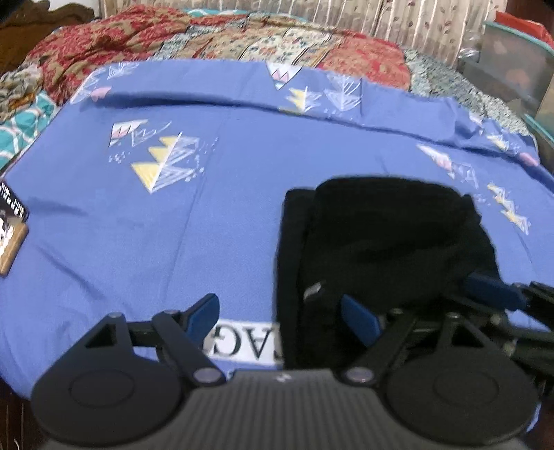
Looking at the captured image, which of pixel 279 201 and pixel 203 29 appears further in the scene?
pixel 203 29

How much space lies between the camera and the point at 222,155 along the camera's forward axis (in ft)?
1.108

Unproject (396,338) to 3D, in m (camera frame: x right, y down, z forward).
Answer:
(0.039, 0.034, 0.077)

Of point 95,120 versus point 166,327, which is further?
point 95,120

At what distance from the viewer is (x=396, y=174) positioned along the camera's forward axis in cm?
36.5

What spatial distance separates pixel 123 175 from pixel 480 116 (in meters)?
0.884

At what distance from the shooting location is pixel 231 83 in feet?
1.509

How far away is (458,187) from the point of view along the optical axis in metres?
0.365

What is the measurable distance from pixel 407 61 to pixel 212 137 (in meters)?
0.752

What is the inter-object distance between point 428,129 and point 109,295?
24.45 inches

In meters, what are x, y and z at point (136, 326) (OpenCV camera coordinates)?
(-0.060, 0.036, 0.087)

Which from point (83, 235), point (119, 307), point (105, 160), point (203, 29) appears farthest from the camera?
point (203, 29)

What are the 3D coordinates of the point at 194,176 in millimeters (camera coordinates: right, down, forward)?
(-111, -76, 300)

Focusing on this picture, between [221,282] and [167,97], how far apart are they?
44.2cm

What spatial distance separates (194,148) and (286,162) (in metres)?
0.135

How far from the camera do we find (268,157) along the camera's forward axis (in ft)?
1.143

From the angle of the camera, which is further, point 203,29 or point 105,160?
point 203,29

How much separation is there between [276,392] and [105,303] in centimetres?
19.4

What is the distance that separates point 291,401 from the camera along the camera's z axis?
5.2 cm

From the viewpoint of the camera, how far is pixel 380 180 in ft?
0.613

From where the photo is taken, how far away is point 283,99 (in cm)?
46.3

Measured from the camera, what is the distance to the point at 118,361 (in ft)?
0.190

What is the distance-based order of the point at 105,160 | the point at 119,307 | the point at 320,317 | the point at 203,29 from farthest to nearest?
the point at 203,29
the point at 105,160
the point at 119,307
the point at 320,317
